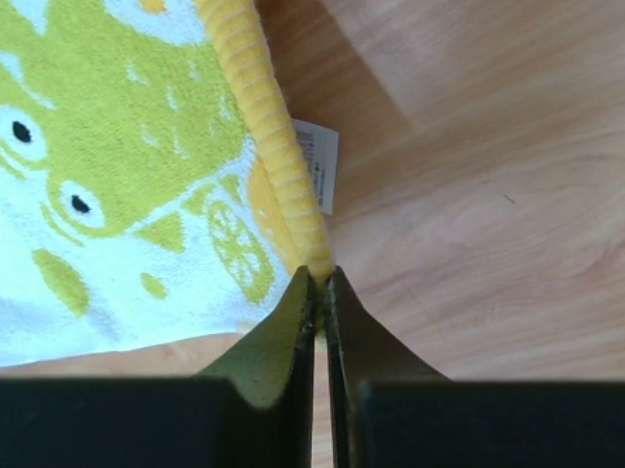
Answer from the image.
The small white tag seen at (x=319, y=162) and the towel seen at (x=65, y=120) sit about 9.8 centimetres from each other.
Checking the towel seen at (x=65, y=120) against the small white tag seen at (x=319, y=162), the farther from the camera turns out to be the towel.
The spot at pixel (x=556, y=50) and the spot at pixel (x=432, y=274) sit about 7.8 centimetres from each other.
From the viewpoint of this photo, the spot at pixel (x=209, y=13) is 14.1 centimetres away.
